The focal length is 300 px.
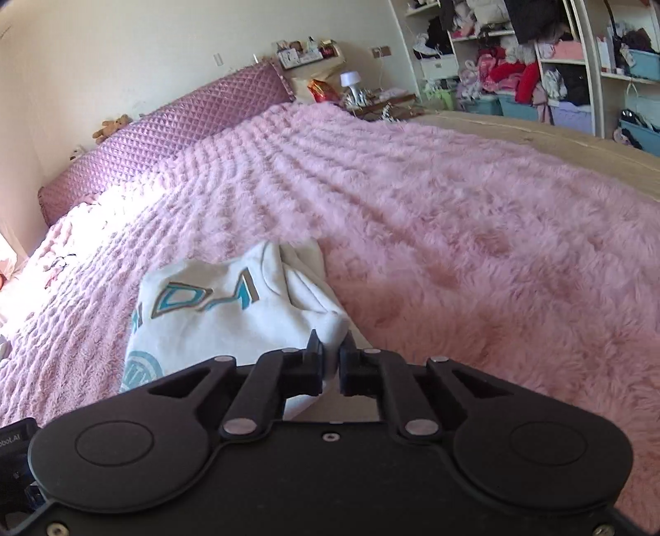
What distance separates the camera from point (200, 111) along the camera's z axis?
169.7cm

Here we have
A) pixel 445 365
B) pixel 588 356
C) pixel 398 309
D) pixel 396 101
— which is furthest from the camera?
pixel 396 101

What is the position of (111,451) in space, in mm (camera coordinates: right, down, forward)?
(-43, 36, 39)

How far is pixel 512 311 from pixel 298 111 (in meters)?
1.599

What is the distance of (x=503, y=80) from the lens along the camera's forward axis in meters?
1.602

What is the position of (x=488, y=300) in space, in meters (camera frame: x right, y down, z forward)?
(0.115, 0.025, 0.206)

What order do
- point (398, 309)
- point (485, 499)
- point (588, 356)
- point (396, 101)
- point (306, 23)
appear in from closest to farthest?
1. point (485, 499)
2. point (588, 356)
3. point (398, 309)
4. point (396, 101)
5. point (306, 23)

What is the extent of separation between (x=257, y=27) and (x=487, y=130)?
6.466 feet

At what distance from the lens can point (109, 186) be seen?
161.3 centimetres

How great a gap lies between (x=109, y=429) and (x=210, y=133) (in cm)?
207.3

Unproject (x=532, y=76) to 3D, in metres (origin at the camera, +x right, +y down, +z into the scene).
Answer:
(1.253, -1.196, 1.348)

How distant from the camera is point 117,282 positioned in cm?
54.1

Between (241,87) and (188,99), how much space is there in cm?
36.9

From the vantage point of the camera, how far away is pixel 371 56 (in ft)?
6.972

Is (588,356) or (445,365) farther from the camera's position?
(588,356)

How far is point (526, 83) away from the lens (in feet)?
4.618

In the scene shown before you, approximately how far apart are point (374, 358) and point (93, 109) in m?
2.621

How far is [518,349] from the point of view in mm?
166

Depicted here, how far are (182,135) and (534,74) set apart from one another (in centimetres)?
230.4

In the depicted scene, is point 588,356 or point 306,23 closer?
point 588,356

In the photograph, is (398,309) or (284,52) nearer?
(398,309)

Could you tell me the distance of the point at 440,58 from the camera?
80.41 inches

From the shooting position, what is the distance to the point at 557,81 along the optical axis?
1.225m
